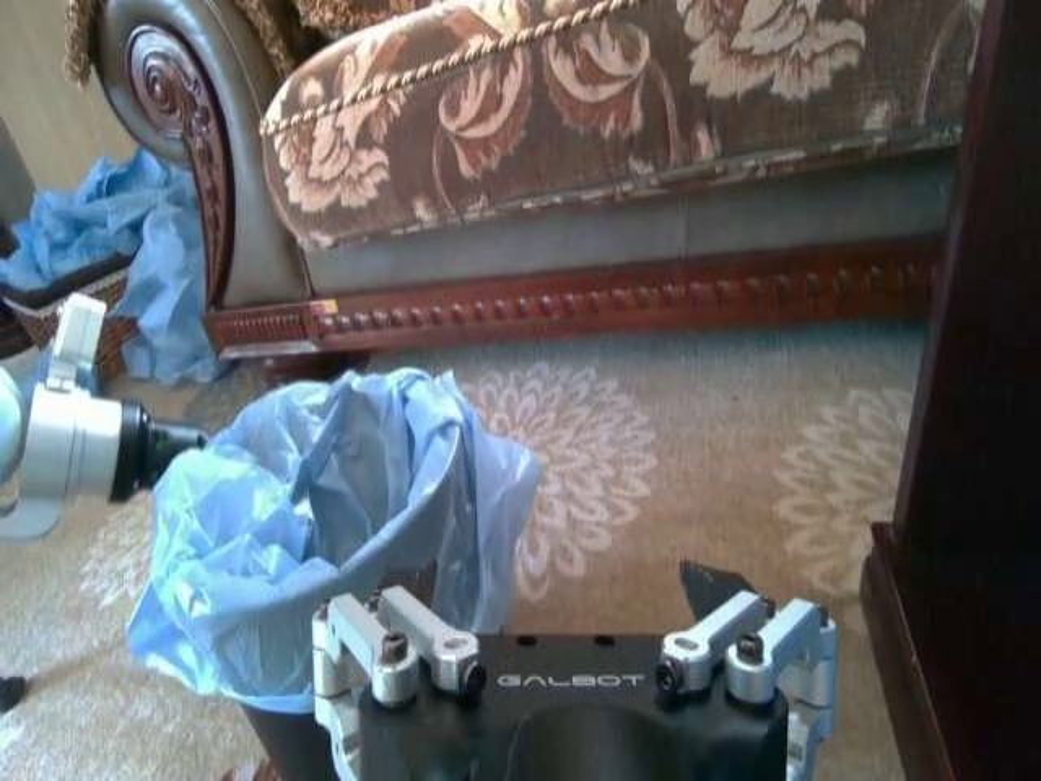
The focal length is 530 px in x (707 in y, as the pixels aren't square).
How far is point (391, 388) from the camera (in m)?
0.464
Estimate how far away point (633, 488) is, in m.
0.735
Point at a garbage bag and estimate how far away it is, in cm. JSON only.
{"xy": [348, 480], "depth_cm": 44.7}
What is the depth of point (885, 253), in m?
0.731
